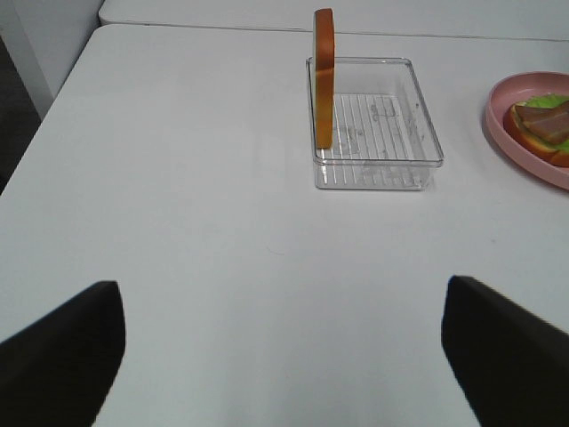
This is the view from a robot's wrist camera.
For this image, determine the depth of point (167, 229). 43.6 cm.
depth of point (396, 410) 33.2 cm.
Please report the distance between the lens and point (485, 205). 47.3 cm.
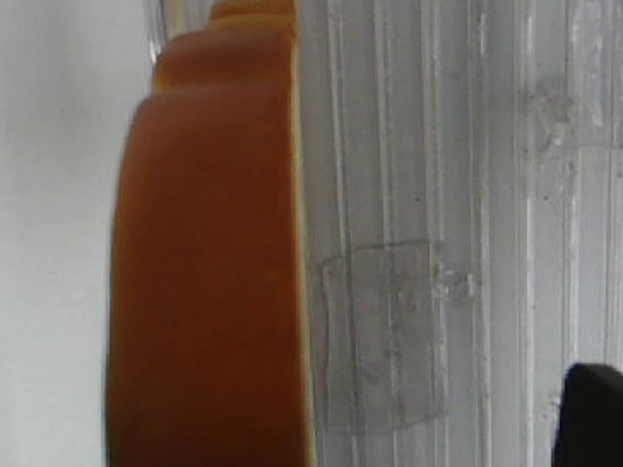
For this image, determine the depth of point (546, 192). 21.6 cm.
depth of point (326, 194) 21.1 cm.
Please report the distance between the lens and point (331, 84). 20.4 cm.
